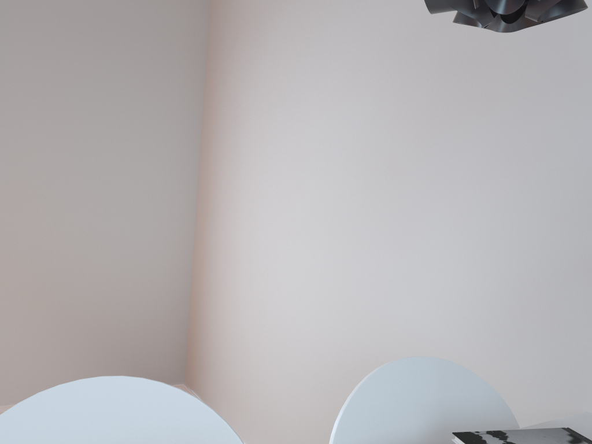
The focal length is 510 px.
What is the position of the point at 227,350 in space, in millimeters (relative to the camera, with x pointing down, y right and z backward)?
(649, -256, -2474)

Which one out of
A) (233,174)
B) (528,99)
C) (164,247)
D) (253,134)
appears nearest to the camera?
(528,99)

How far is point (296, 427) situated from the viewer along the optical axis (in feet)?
6.30

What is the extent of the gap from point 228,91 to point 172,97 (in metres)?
0.39

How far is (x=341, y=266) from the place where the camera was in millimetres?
1727

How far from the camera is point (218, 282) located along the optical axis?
8.55 feet

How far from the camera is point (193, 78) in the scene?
9.45 ft

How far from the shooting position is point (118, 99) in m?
2.68

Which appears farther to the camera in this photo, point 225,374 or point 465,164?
point 225,374

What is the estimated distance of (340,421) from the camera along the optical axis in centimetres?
82

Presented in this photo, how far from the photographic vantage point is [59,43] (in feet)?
8.28

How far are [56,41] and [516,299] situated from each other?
237 centimetres

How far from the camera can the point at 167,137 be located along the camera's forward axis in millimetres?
2823

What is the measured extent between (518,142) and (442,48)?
1.22 feet

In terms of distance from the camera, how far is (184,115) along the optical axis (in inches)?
113

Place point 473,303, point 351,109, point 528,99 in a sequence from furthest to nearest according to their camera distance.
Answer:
point 351,109
point 473,303
point 528,99

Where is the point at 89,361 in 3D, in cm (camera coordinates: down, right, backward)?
(76, -100, -268)

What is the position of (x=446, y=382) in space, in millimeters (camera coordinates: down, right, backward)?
(306, 306, -944)

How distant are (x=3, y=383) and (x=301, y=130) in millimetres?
1890

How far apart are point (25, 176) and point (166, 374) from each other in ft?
4.30

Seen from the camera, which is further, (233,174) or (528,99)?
(233,174)

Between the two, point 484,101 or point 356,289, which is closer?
point 484,101

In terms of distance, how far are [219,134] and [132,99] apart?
1.67 ft
